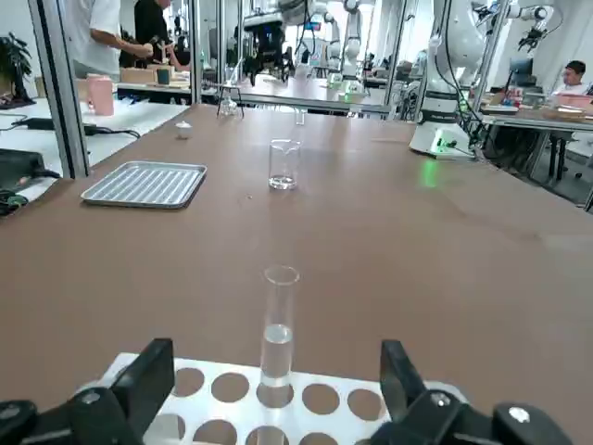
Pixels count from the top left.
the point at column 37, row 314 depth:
39.5 centimetres
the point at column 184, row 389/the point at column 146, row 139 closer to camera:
The point at column 184, row 389
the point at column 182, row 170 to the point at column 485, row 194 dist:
76.5 centimetres
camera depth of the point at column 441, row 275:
54.1 centimetres
